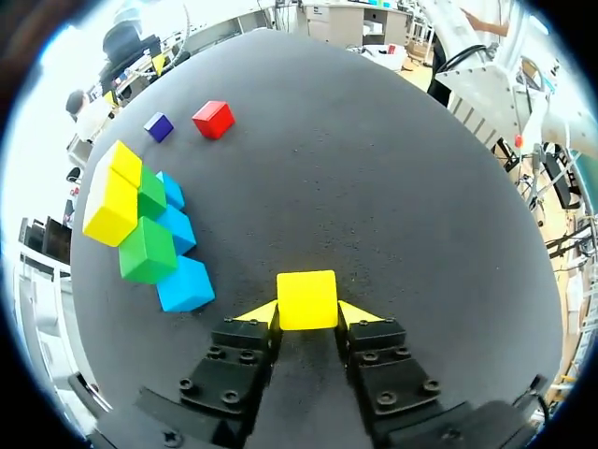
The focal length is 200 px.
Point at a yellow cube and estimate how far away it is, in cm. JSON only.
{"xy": [308, 306], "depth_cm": 9.4}
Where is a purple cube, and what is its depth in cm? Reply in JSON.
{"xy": [159, 126], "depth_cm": 18.3}
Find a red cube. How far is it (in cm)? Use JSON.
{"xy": [212, 119], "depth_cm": 16.2}
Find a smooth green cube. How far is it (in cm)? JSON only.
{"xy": [146, 253], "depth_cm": 8.1}
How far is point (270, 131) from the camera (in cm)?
18.1
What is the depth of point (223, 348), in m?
0.07
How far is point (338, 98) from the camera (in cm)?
19.2
